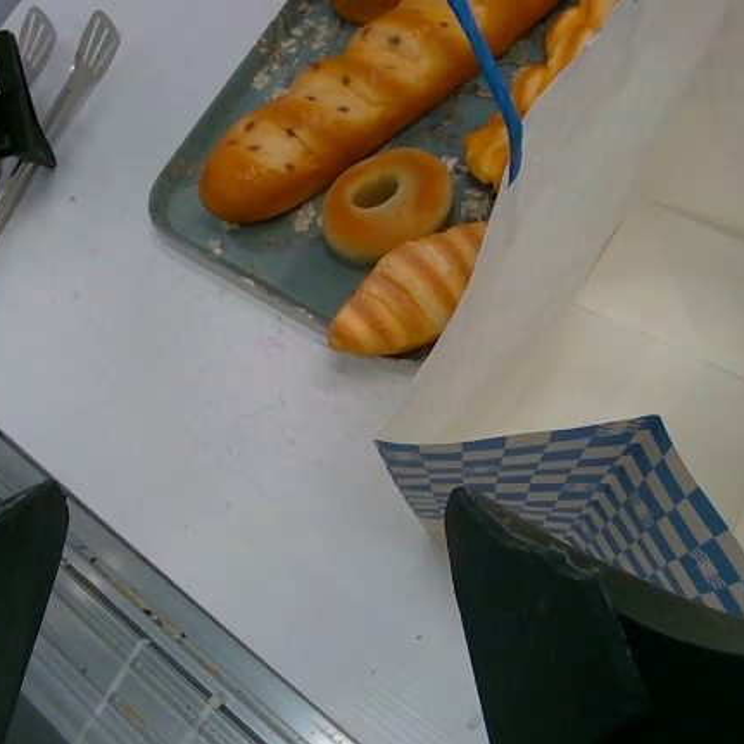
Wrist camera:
1. In a top-to-bottom list of what's in the photo, would the croissant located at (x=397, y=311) be placed ahead of the donut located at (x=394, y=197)?
no
2. To push the paper bag located at (x=644, y=320) aside, should the gripper travel along the right or left part of the frame?
right
